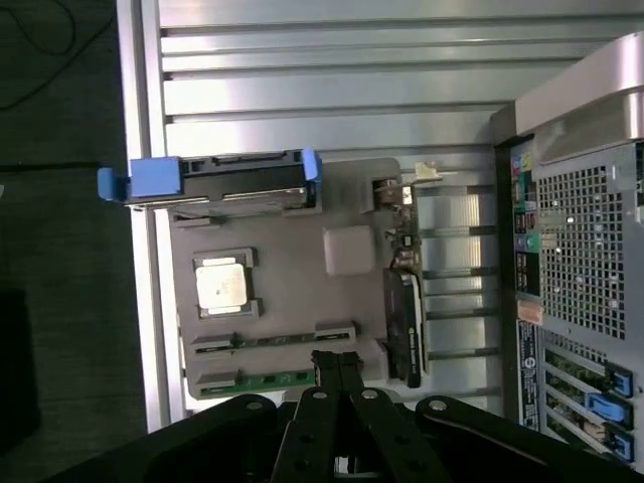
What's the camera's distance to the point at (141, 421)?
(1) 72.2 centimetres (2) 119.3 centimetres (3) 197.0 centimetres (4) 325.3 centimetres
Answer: 2
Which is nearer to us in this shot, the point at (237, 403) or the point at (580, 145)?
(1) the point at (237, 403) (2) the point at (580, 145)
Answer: 1
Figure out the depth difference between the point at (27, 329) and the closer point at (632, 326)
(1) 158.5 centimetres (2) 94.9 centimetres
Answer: 2
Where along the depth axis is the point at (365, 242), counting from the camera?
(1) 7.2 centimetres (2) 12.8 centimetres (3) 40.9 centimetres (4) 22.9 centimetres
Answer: 4
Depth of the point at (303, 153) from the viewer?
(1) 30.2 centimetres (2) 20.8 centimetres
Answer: 2
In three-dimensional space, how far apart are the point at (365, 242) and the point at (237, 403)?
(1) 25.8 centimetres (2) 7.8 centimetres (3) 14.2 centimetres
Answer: 3
